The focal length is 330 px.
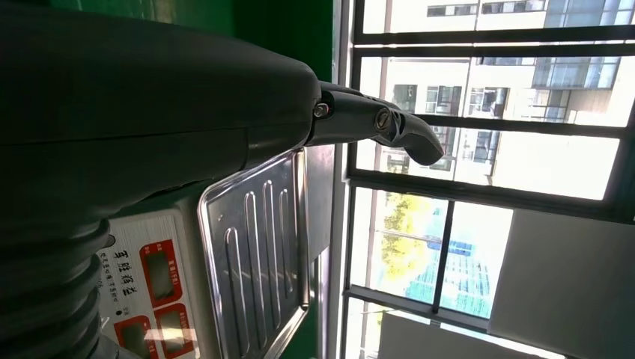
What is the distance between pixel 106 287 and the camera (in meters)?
0.268

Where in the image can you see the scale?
[255,239]
